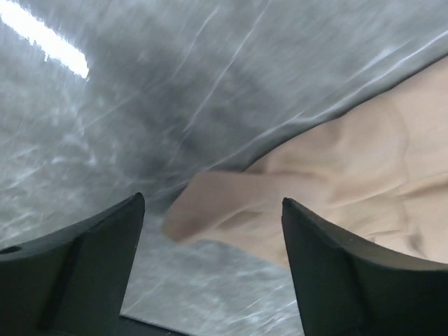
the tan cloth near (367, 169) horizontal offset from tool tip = 0.11 m to the right
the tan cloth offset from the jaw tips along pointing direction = 0.05 m
